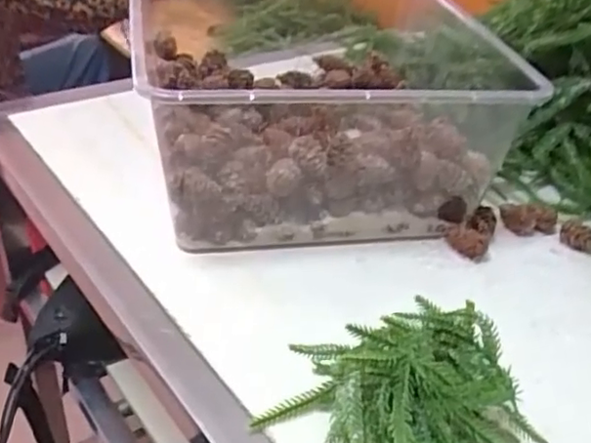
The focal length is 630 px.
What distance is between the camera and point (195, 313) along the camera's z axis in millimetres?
462

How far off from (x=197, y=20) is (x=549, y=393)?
1398mm

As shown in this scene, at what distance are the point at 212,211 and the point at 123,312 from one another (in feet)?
0.317

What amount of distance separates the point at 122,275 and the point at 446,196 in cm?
26.1

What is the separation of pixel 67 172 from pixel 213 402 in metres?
0.270

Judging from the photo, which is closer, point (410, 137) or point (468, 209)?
point (410, 137)

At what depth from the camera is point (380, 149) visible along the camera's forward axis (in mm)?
474

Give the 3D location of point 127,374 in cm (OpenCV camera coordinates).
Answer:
(-17.6, 16.0, 66.0)

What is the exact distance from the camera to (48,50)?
5.033 feet

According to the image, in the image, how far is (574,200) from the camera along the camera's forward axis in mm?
581

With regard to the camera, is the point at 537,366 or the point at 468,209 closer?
the point at 537,366

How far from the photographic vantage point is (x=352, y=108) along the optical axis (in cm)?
60.0

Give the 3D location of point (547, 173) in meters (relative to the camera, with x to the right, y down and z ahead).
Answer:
(0.250, -0.048, 0.613)

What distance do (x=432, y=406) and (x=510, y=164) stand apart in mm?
311

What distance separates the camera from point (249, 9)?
1429 millimetres

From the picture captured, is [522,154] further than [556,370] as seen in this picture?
Yes

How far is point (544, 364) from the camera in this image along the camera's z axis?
1.406 feet

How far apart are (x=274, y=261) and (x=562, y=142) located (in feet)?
1.017

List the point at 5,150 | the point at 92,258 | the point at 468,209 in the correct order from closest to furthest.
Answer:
the point at 92,258, the point at 468,209, the point at 5,150

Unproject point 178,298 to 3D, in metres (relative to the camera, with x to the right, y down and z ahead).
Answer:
(-0.087, 0.057, 0.468)

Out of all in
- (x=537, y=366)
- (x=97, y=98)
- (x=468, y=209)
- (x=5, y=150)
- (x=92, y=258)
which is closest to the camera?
(x=537, y=366)

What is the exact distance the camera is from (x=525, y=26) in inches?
24.59

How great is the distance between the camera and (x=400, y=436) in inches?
12.64
